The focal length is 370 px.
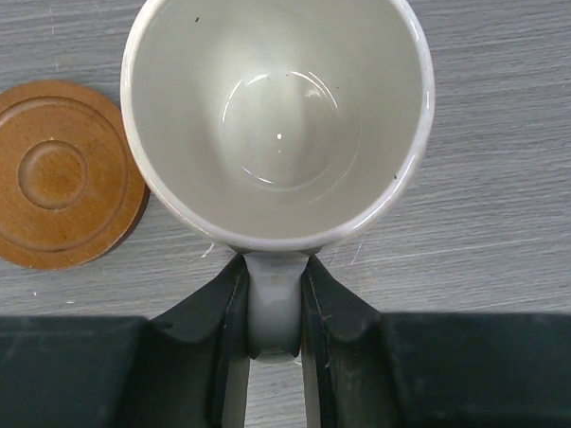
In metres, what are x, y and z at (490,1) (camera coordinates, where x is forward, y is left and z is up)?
(0.236, -0.131, 0.136)

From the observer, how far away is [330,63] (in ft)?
0.459

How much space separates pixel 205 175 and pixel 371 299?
0.142m

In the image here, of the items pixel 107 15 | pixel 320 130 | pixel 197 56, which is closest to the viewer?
pixel 197 56

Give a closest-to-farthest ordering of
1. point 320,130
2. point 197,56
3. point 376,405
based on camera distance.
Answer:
1. point 376,405
2. point 197,56
3. point 320,130

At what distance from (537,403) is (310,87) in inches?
5.74

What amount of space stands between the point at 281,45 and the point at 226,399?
0.121 m

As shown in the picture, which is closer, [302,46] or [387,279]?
[302,46]

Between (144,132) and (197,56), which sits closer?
(144,132)

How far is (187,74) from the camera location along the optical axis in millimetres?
125

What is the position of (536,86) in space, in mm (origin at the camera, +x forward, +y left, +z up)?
(236, -160, 81)

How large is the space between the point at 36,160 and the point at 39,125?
0.020 m

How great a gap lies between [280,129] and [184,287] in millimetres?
117

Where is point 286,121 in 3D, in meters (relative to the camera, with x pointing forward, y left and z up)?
(0.163, 0.000, 0.040)

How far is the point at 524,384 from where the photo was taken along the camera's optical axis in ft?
0.100

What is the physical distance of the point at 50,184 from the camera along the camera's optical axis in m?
0.215

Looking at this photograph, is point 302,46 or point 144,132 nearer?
point 144,132

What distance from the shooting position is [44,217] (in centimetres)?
21.1

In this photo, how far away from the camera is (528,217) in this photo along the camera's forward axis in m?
0.234

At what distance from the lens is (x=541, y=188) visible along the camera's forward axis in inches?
9.25

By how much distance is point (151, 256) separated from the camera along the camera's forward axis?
0.729 ft

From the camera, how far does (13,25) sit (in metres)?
0.220

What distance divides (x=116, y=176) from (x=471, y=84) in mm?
224
